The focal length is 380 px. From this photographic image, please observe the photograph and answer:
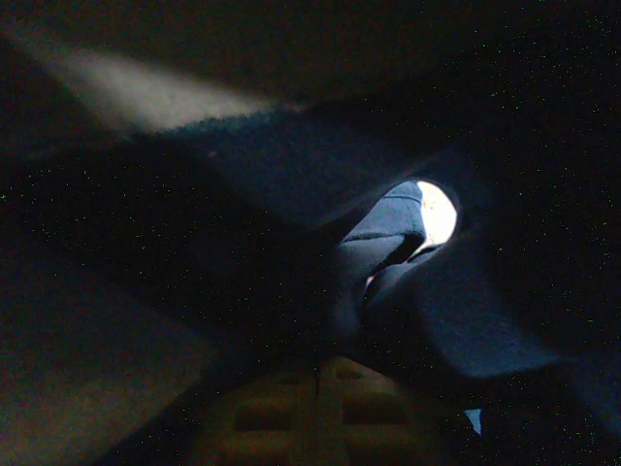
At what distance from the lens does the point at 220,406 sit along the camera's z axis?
6.9 cm

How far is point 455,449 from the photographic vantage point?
0.180 ft

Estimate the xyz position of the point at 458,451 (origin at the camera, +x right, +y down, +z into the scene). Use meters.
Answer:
(0.021, 0.032, 0.054)

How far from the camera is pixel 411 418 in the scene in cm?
6.4

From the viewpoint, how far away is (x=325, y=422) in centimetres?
6.3

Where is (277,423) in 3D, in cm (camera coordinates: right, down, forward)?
(-0.7, 3.7, 7.3)

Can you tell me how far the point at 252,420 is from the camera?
2.84 inches

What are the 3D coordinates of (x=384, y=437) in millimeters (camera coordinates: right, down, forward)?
(11, 32, 59)

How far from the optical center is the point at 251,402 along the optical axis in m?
0.071

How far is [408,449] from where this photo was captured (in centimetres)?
5.9

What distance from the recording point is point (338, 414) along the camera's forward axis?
0.066 metres

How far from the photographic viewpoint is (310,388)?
7.5 centimetres
